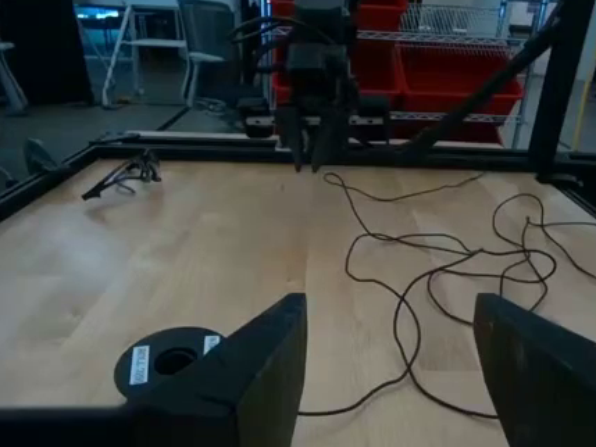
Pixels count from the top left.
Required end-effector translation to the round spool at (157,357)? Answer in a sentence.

The move is 132 millimeters to the left, 111 millimeters down and 139 millimeters forward.

